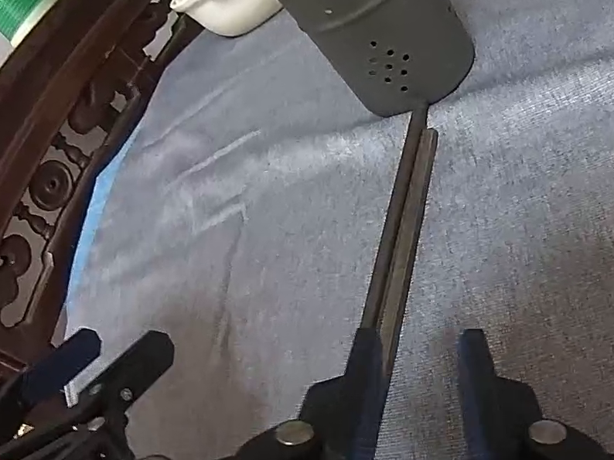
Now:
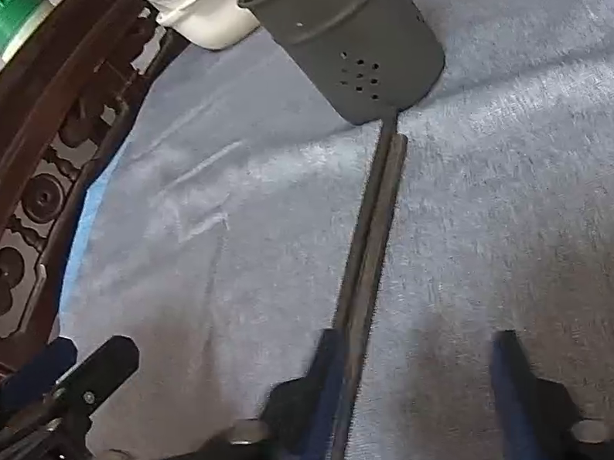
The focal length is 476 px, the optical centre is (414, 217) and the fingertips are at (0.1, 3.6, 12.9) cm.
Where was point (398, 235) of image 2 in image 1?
[429, 233]
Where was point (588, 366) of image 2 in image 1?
out of view
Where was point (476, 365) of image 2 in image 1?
[513, 371]
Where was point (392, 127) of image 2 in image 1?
[422, 121]
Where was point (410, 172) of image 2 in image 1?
[440, 168]
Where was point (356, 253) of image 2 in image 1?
[386, 250]
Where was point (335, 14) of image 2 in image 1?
[365, 1]
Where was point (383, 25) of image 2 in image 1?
[413, 15]
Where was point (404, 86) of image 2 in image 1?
[434, 79]
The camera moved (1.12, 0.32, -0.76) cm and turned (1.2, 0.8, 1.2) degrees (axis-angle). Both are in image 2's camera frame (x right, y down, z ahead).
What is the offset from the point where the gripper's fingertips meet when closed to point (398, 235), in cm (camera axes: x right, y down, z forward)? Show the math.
Same point in image 1: (429, 233)
Lens distortion: small
Without the rotation = (429, 233) rotated by (-1.2, -0.8, -1.2) degrees = (423, 243)
Shift in x = 423 - 398 = 25 px
Pixels from centre = 423 - 414 = 9 px
Depth = (focal length × move right - pixels from centre × move ahead) / shift = (476 × 1.12 - 9 × (-0.76)) / 25 = (533.12 - (-6.84)) / 25 = 539.96 / 25 = 21.6 cm
Right of the camera = (x - centre x) × depth / focal length = (398 - 414) × 21.6 / 476 = -0.7 cm
Down from the camera = (y - centre y) × depth / focal length = (235 - 217) × 21.6 / 476 = 0.8 cm
Offset = (right, down, depth) - fingertips = (-0.7, 0.8, 21.6) - (0.1, 3.6, 12.9) = (-0.8, -2.8, 8.7) cm
Between the fingers? no
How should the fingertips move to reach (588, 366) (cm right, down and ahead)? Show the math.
Same point in image 1: out of view, so can't triangulate
Estimated depth ≈ 14.7 cm
Right of the camera ≈ 5.9 cm
Down from the camera ≈ 5.0 cm
Offset = (right, down, depth) - fingertips = (5.9, 5.0, 14.7) - (0.1, 3.6, 12.9) = (5.8, 1.4, 1.8) cm
Between the fingers? no
